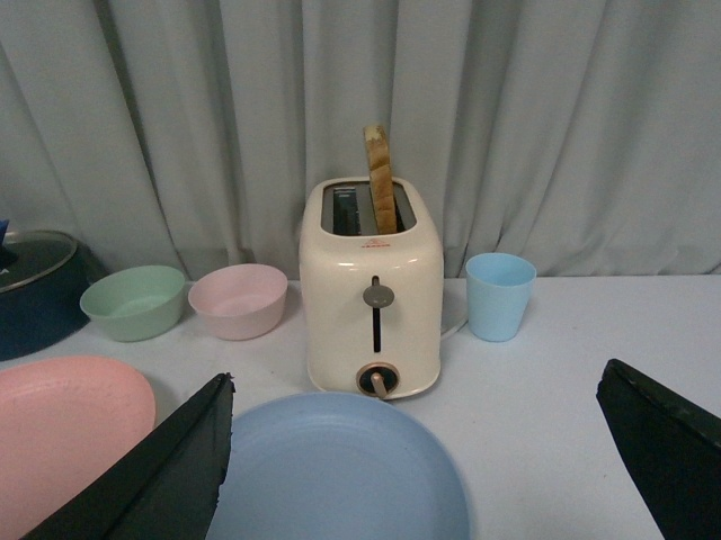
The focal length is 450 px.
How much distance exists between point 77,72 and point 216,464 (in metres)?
0.518

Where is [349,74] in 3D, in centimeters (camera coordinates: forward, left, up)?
(48.5, 1.2, 21.8)

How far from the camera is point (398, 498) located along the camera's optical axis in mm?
343

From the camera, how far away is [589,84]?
48.3cm

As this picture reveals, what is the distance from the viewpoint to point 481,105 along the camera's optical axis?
0.507m

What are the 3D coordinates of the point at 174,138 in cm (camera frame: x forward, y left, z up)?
(51.7, 21.7, 15.9)

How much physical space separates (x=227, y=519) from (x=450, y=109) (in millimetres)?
437

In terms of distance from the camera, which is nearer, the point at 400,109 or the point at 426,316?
the point at 426,316

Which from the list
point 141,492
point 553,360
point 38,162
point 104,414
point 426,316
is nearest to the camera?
point 141,492

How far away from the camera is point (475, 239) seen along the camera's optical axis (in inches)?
23.11

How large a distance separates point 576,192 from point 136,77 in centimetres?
52.6

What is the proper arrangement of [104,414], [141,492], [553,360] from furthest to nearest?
[553,360] > [104,414] > [141,492]

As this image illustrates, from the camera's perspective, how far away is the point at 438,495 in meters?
0.338

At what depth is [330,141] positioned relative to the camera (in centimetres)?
52.3

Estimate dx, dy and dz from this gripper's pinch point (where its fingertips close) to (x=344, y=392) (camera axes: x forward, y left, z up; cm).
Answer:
(32.0, 2.4, -8.7)

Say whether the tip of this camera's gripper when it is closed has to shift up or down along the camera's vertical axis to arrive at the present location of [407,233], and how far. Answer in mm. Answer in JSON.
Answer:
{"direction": "up", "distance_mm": 60}

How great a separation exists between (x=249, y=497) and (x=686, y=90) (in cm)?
59.5

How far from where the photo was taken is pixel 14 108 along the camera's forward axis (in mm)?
496

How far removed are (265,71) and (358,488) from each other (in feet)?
1.355

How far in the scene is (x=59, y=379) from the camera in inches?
17.71

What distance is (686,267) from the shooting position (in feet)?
2.060

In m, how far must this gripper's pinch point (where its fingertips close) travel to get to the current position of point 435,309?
0.302

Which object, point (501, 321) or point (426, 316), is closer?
point (426, 316)

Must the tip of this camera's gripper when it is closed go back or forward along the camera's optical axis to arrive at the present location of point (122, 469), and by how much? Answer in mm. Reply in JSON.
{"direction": "back", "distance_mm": 28}

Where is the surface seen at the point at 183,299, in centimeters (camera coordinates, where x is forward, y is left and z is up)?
(55.6, 22.1, -3.0)

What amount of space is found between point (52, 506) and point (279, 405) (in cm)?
18.8

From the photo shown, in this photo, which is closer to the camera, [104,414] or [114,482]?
[114,482]
